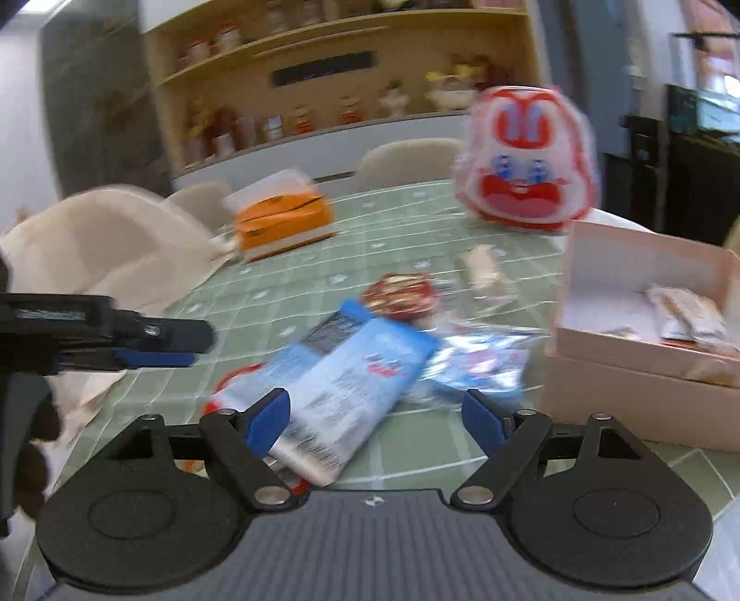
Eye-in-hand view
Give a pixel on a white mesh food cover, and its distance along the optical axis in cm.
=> No white mesh food cover in this image
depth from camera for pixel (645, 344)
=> About 13.1 cm
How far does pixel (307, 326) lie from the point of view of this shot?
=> About 32.6 cm
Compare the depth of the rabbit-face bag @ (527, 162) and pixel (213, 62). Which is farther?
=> Pixel (213, 62)
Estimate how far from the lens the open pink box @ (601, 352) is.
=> About 14.7 cm
